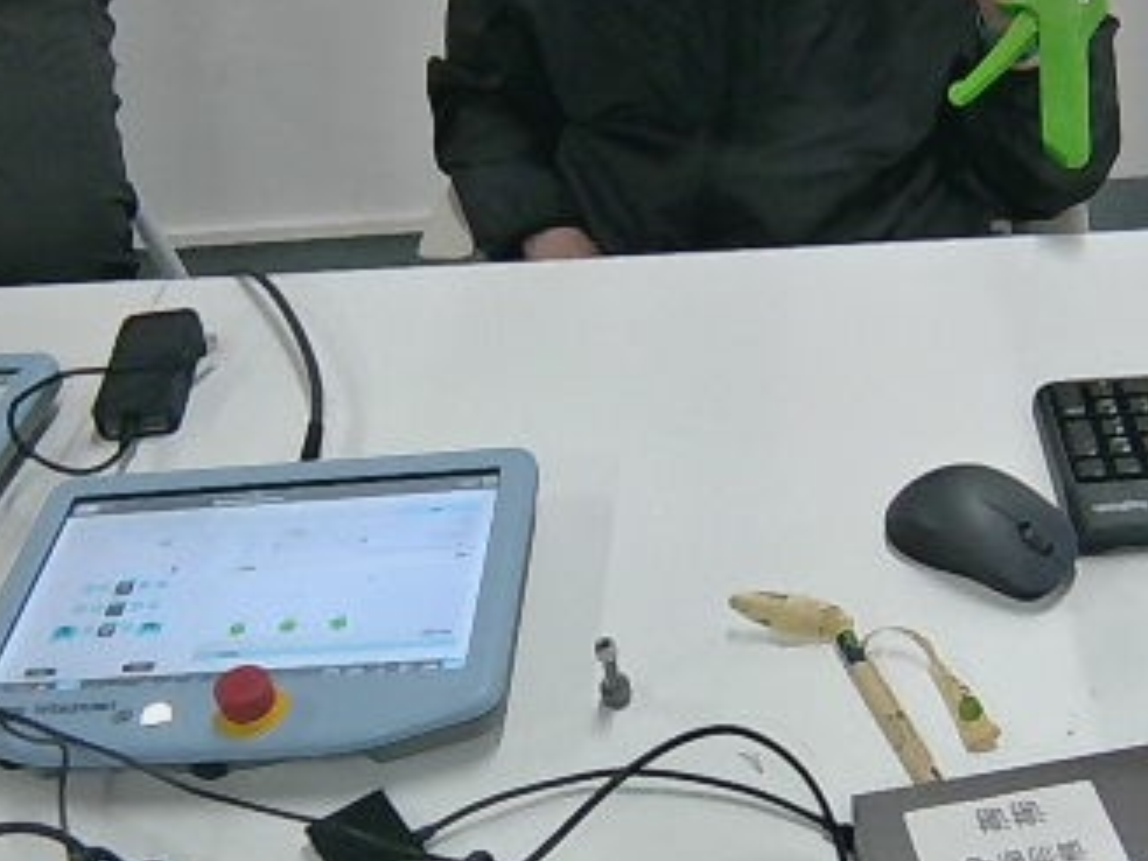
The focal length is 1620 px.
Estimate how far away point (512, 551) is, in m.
0.875
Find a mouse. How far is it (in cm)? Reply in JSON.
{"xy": [971, 523], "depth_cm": 85.6}
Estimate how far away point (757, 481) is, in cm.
94.9
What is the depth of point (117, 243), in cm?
134.2
